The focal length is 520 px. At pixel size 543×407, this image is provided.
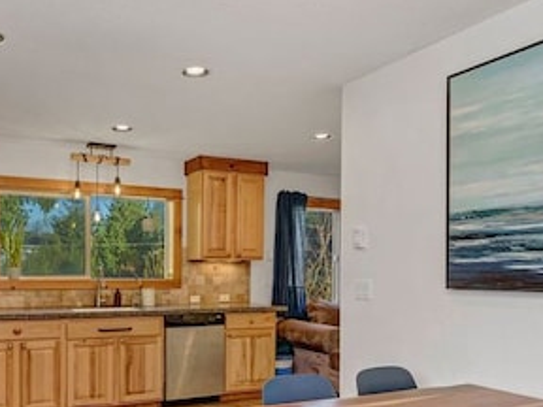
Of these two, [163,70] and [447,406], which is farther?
[163,70]

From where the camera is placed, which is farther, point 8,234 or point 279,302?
point 279,302

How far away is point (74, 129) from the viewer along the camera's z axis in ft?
13.6

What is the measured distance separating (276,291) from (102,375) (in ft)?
7.52

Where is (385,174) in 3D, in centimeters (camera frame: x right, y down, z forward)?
(58, -14, 313)

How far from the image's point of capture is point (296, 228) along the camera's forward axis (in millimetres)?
5845

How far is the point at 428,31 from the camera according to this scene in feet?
9.27

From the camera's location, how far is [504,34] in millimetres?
2716

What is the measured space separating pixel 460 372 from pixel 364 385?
454 mm

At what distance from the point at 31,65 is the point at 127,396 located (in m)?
2.74

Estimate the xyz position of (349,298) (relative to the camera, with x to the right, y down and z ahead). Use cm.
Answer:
(43, 58, 323)

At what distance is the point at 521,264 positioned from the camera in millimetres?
2479

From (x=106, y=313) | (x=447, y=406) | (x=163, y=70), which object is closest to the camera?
(x=447, y=406)

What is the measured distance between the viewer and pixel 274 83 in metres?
3.40

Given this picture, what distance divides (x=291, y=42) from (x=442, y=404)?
181 cm

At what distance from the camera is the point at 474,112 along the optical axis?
8.99 feet

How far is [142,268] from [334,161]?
2274mm

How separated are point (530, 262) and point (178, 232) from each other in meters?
3.46

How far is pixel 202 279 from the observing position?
212 inches

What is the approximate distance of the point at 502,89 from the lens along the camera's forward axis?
266cm

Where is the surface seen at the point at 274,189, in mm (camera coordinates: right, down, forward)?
(-26, -132, 5935)

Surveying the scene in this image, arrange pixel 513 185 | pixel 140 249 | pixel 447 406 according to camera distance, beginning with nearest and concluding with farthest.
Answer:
pixel 447 406 → pixel 513 185 → pixel 140 249

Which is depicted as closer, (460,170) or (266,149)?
(460,170)
